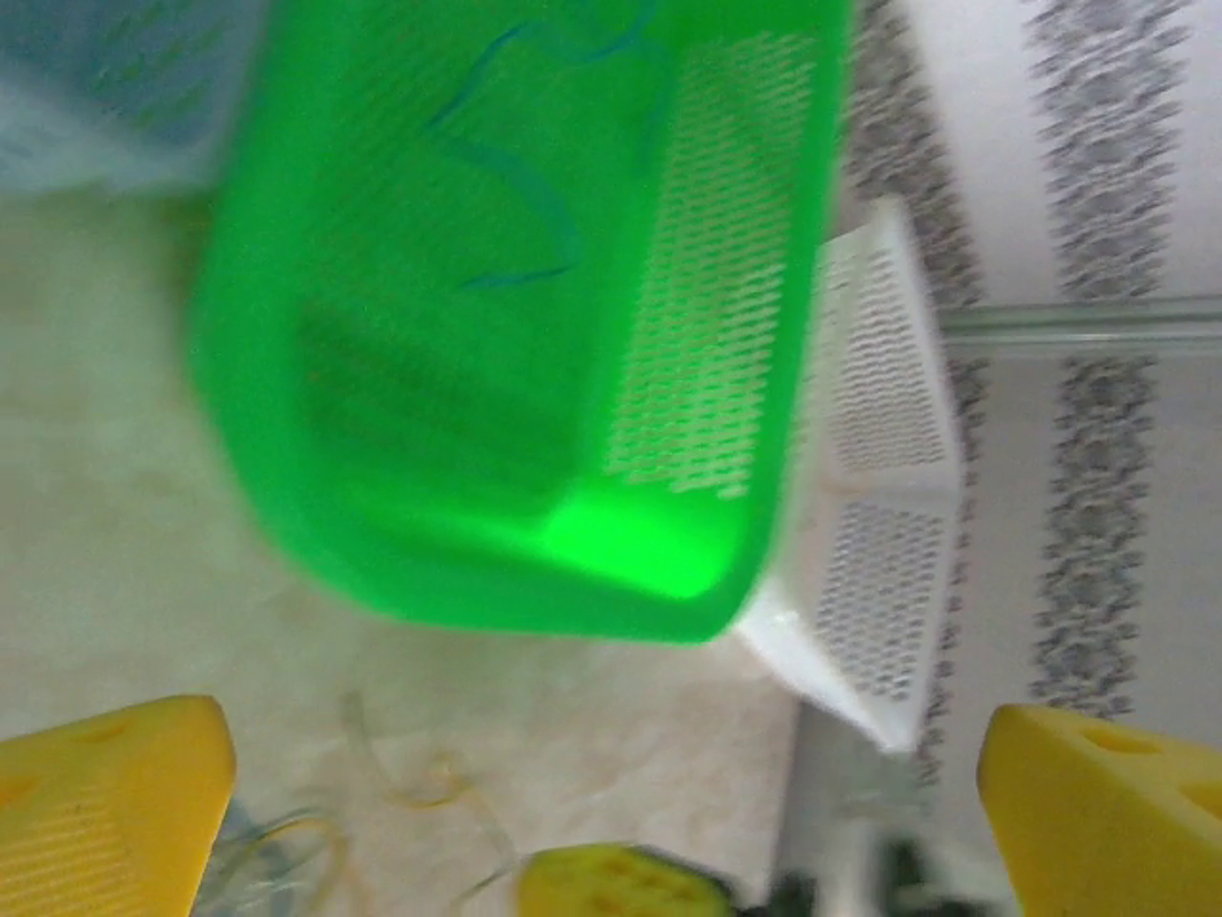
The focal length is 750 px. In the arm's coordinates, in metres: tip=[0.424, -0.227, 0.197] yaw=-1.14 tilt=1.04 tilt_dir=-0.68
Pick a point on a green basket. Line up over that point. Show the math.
Green basket: pixel (382, 383)
Going straight down, the gripper lands at: (23, 570)
Error right in the image ≈ 0.110 m
Error up in the image ≈ 0.052 m
Image right, in the arm's axes = (cos(yaw), sin(yaw)) = (cos(-1.14), sin(-1.14)) = (0.418, -0.909)
Image up, in the arm's axes = (-sin(yaw), cos(yaw)) = (0.909, 0.418)
Move = error right * image right + error up * image up = 0.110 * (0.418, -0.909) + 0.052 * (0.909, 0.418) = (0.093, -0.078) m
New position = tip + move = (0.424, -0.227) + (0.093, -0.078) = (0.517, -0.305) m
Length of the move = sqrt(0.093^2 + (-0.078)^2) = 0.121 m
Lined up before moving (within 0.02 m)? 0.121 >= 0.02, so no
